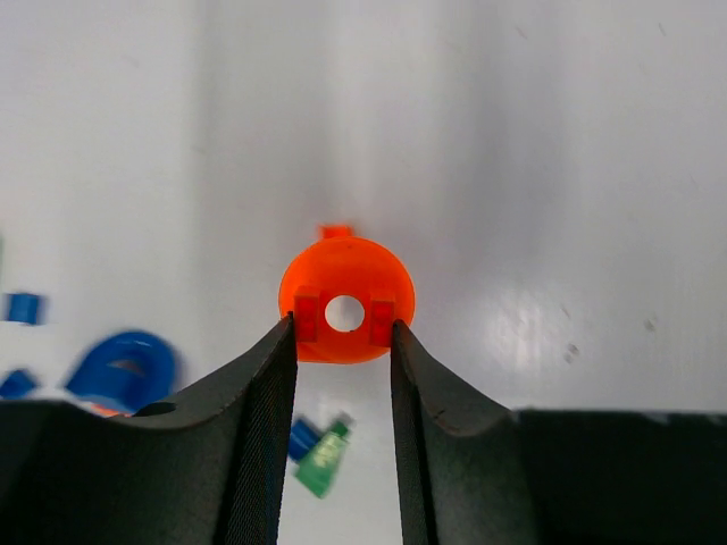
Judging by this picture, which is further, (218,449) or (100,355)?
(100,355)

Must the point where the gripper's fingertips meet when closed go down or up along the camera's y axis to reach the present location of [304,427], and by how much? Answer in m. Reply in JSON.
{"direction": "down", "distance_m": 0.063}

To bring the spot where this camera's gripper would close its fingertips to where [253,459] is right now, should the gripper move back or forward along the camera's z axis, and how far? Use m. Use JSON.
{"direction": "back", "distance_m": 0.061}

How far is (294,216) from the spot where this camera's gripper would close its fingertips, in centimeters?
10.4

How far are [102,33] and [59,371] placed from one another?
0.19 meters

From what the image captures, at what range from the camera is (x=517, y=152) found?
0.740 feet

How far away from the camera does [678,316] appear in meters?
0.22

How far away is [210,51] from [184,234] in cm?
10.0

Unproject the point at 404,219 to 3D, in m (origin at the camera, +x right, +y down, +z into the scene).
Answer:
(0.022, -0.029, 0.231)

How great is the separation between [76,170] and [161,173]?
5.0cm

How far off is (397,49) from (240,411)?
21.1 cm

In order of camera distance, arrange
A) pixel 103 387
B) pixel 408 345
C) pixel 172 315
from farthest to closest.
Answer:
pixel 172 315 > pixel 103 387 > pixel 408 345

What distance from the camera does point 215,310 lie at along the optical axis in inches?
9.48

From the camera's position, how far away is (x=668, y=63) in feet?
0.72

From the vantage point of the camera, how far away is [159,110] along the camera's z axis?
9.51 inches

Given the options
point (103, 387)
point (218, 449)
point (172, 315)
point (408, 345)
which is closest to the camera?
point (218, 449)

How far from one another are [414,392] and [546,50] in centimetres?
21.0

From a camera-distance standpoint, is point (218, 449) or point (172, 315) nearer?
point (218, 449)

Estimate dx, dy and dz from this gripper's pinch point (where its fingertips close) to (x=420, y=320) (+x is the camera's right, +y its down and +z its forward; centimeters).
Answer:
(3.6, 0.6, 8.2)

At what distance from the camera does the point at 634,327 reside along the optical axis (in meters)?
0.22

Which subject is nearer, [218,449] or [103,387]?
[218,449]

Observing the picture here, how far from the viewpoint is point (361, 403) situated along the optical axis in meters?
0.23

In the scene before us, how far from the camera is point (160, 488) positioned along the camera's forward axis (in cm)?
5.5

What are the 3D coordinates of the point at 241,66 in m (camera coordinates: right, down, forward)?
(-0.065, -0.112, 0.237)

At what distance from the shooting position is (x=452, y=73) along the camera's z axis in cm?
22.8

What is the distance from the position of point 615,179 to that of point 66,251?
0.974 ft

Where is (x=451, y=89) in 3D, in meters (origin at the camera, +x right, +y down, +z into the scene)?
(0.046, -0.096, 0.228)
